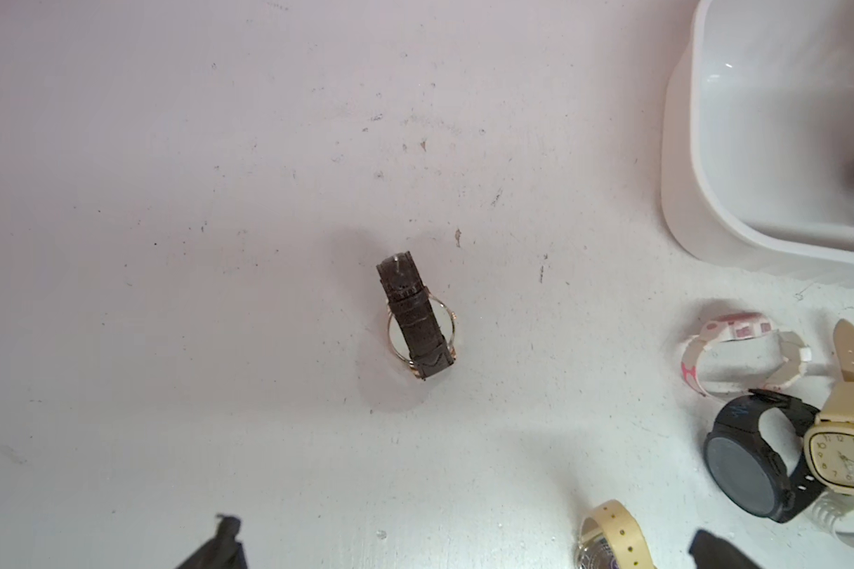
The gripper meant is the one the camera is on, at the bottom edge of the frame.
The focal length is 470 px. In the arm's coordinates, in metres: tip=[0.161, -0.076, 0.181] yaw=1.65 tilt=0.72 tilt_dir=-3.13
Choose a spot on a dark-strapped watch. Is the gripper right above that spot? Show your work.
Dark-strapped watch: at (418, 321)
Going straight down, the gripper lands at: (444, 477)
Offset right in the picture ≈ -0.014 m
Offset up in the picture ≈ 0.072 m
Picture right, in the arm's axes = (cos(yaw), sin(yaw)) = (cos(1.65), sin(1.65)) = (-0.079, 0.997)
Picture up, in the arm's axes = (-sin(yaw), cos(yaw)) = (-0.997, -0.079)
Move = offset right * picture right + offset up * picture up = -0.014 * (-0.079, 0.997) + 0.072 * (-0.997, -0.079) = (-0.071, -0.020) m
Target = tip + move = (0.161, -0.076) + (-0.071, -0.020) = (0.090, -0.096) m
Distance to move = sqrt((-0.071)^2 + (-0.020)^2) = 0.074 m
Lined up (within 0.02 m)? 0.074 >= 0.02, so no
